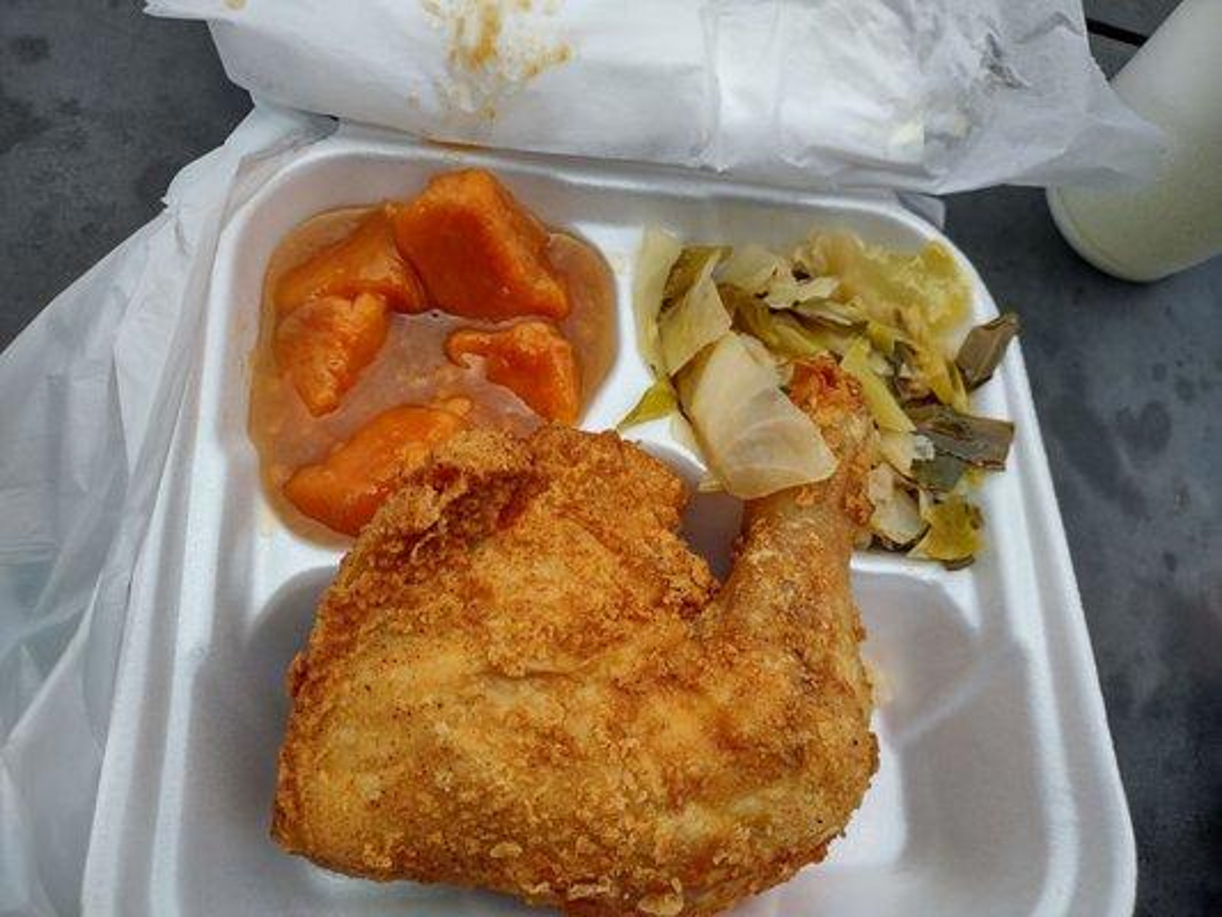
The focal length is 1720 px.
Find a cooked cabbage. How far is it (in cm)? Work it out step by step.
Location: (874, 340)
Opposite edges: (640, 280), (1003, 459)
Apparent span = sqrt((1003 - 640)**2 + (459 - 280)**2) = 405 px
Real span ~ 9.8 cm
Distance = focal length * real span / apparent span = 1720 * 9.8 / 405 = 41.6 cm
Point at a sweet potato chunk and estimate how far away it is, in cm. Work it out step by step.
Location: (372, 464)
Opposite edges: (303, 512), (464, 400)
Apparent span = sqrt((464 - 303)**2 + (512 - 400)**2) = 196 px
Real span ~ 4.3 cm
Distance = focal length * real span / apparent span = 1720 * 4.3 / 196 = 37.7 cm
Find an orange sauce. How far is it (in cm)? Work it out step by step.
Location: (406, 363)
Opposite edges: (251, 409), (613, 299)
Apparent span = sqrt((613 - 251)**2 + (409 - 299)**2) = 378 px
Real span ~ 8.9 cm
Distance = focal length * real span / apparent span = 1720 * 8.9 / 378 = 40.5 cm
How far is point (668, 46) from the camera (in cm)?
41.0
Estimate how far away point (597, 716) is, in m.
0.335
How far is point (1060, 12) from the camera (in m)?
0.423
